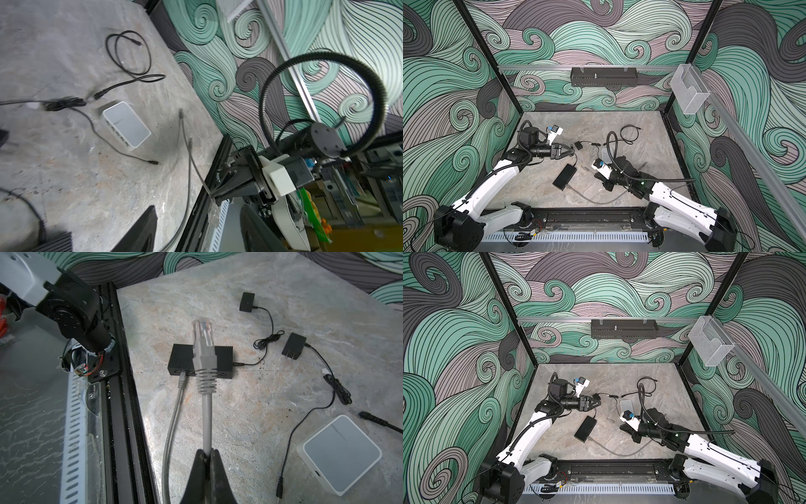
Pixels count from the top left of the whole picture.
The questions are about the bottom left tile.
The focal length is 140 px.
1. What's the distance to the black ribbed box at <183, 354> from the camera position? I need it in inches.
Somewhere near 12.6 inches.
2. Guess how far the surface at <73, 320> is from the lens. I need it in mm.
It's about 262 millimeters away.
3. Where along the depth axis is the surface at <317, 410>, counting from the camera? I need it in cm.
Estimated at 27.3 centimeters.
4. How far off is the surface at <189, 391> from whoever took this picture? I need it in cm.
Somewhere near 30.6 centimeters.
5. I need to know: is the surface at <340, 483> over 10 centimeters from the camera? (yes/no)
yes
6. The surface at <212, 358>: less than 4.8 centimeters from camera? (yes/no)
no
